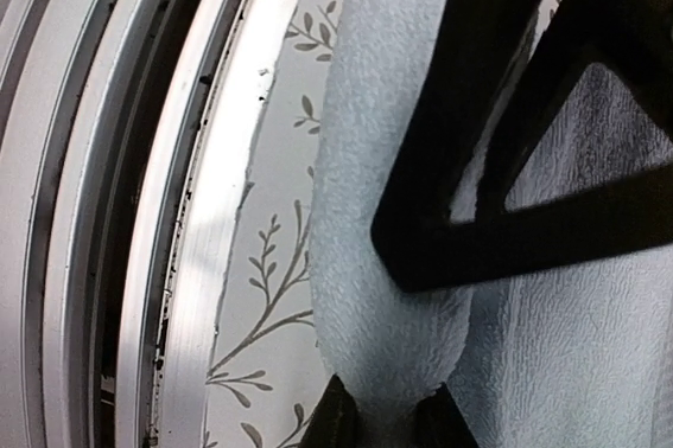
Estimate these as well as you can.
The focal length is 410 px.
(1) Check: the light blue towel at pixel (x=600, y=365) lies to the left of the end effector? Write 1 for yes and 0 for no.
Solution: 0
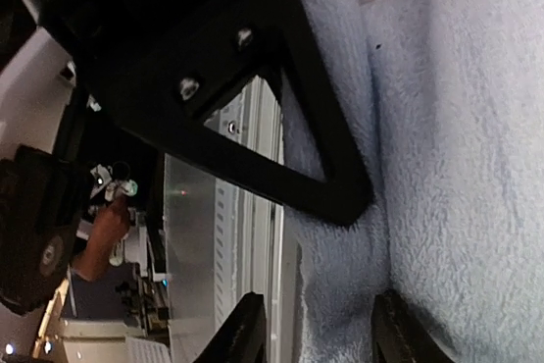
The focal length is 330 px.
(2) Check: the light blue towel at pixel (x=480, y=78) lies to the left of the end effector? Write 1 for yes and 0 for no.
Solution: 0
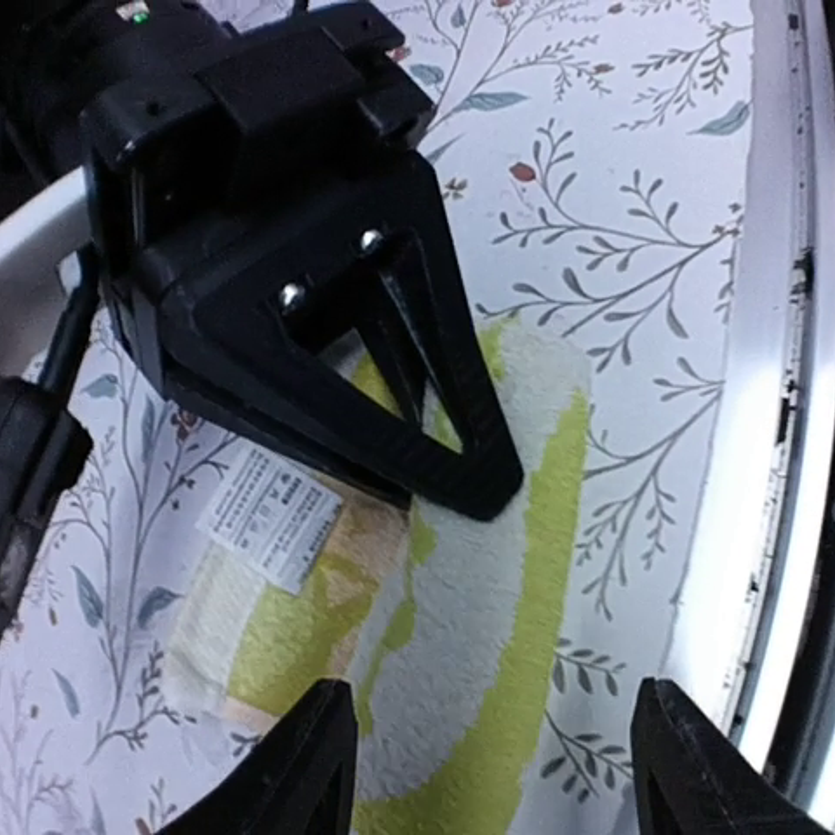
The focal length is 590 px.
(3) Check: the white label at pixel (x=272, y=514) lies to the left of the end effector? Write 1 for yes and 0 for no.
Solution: 1
